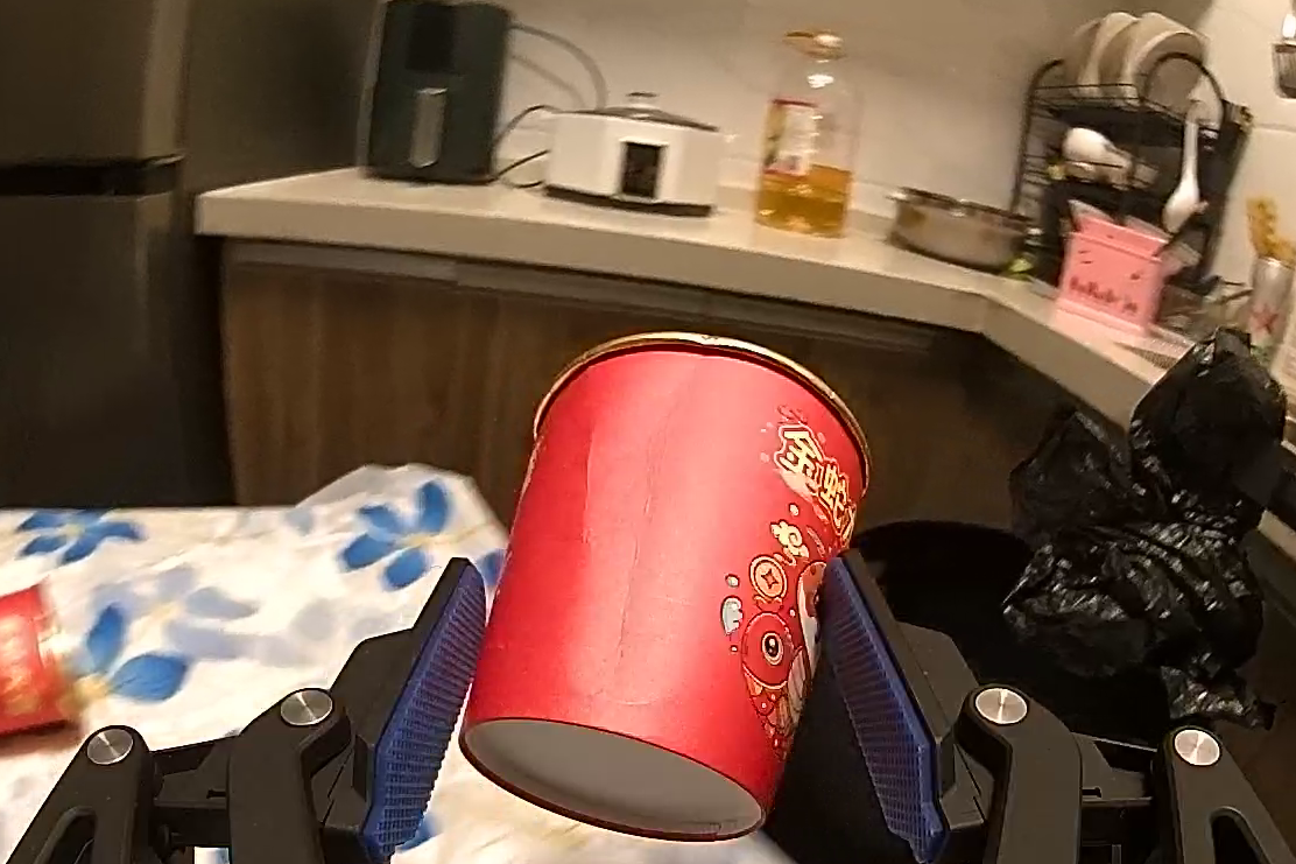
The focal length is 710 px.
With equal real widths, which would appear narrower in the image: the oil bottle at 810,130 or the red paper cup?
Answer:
the oil bottle
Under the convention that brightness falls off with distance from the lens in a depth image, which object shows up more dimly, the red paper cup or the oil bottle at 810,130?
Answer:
the oil bottle
